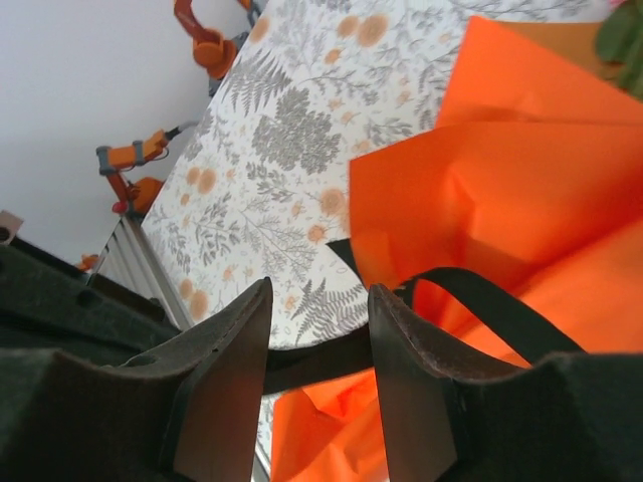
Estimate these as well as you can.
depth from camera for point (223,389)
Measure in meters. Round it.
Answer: Roughly 0.08 m.
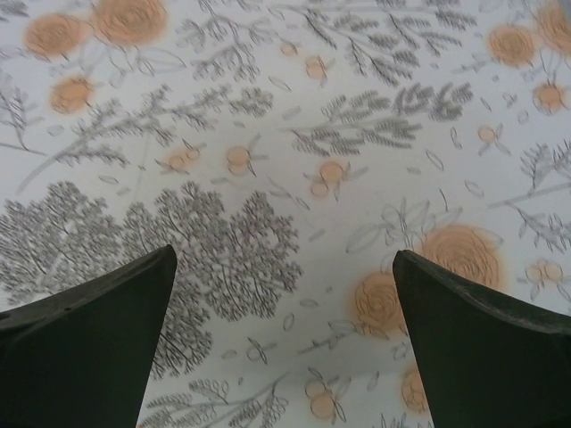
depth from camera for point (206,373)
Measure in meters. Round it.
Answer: Roughly 0.15 m.
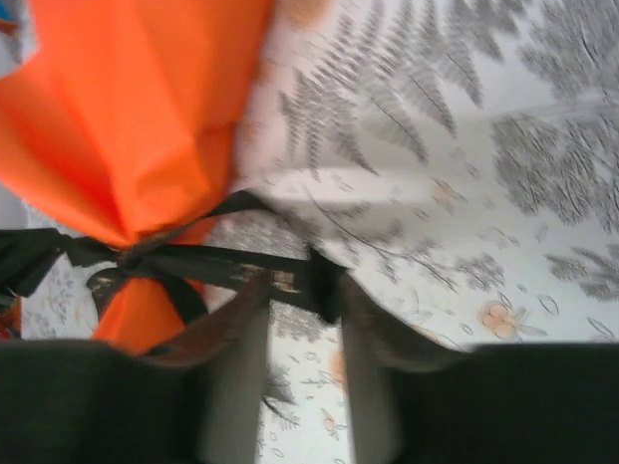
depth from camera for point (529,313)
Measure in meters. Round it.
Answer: Roughly 0.18 m.
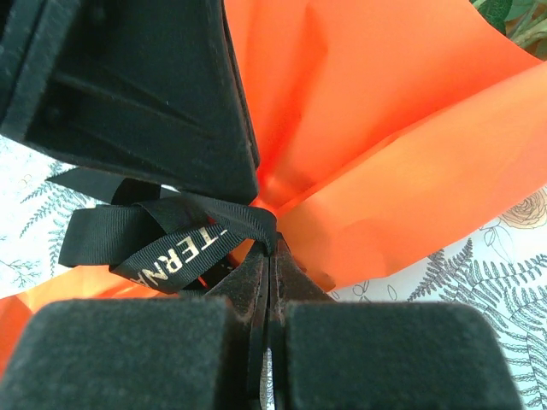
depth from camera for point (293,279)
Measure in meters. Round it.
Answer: Roughly 0.10 m.
